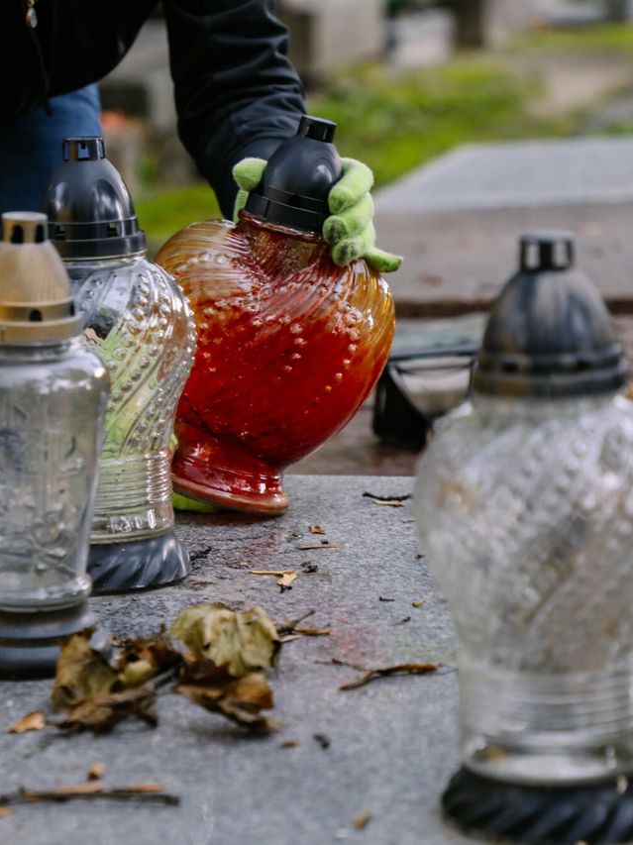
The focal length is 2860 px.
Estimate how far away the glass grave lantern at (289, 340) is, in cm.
188.5
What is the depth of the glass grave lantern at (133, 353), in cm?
179.1
